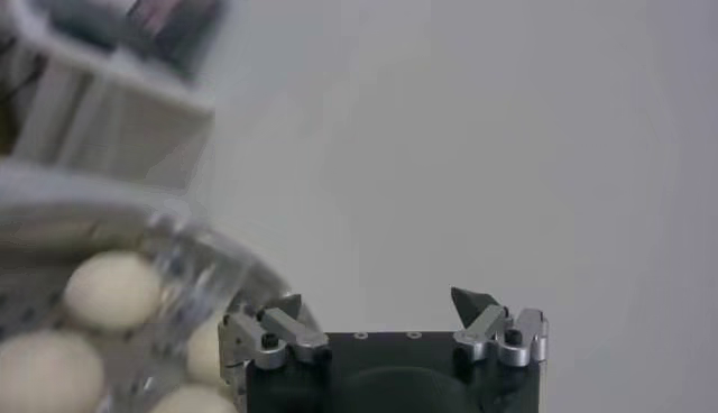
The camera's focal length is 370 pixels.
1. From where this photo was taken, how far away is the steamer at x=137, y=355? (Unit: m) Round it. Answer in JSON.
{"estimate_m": 0.32}
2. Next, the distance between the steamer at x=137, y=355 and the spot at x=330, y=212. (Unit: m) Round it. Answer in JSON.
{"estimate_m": 0.39}
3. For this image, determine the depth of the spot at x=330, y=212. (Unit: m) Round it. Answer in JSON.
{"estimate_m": 0.66}
